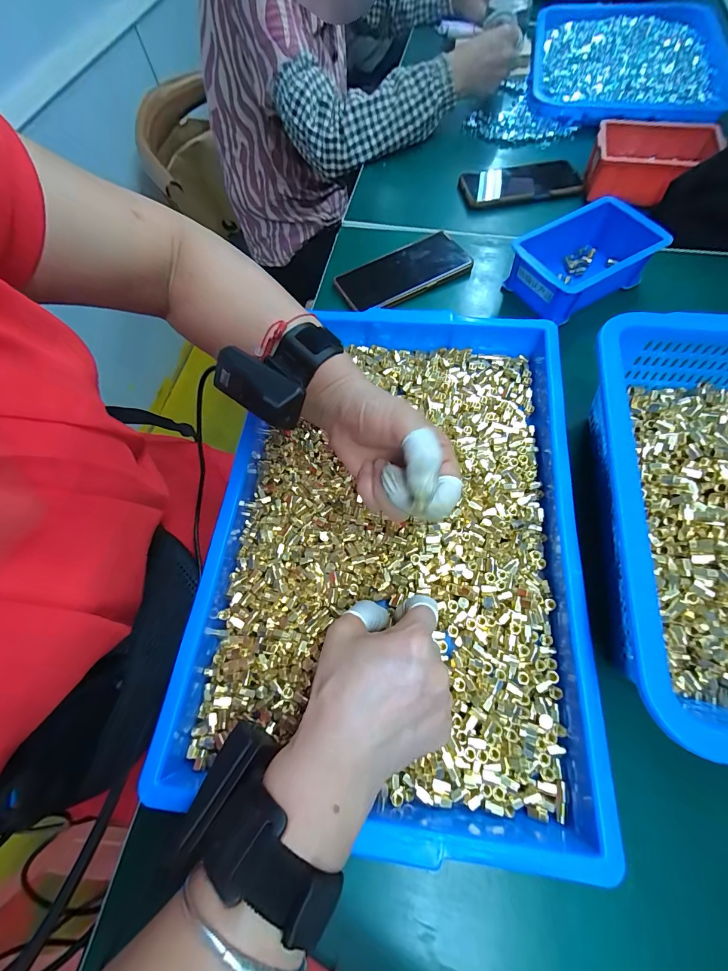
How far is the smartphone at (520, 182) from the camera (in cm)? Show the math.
Edge pixels: (459, 193), (580, 177)
Actual size across the line of sight ~ 17.7 cm
Size in the image = sqrt((580 - 459)**2 + (193 - 177)**2) = 122 px
Focal length ~ 360 px
Distance from the camera = focal length * actual size / size in the image = 360 * 17.7 / 122 = 52.2 cm
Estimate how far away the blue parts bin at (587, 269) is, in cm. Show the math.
Edge pixels: (515, 294), (652, 220)
Actual size across the line of sight ~ 17.6 cm
Size in the image = sqrt((652 - 515)**2 + (294 - 220)**2) = 156 px
Distance from the camera = focal length * actual size / size in the image = 360 * 17.6 / 156 = 40.6 cm
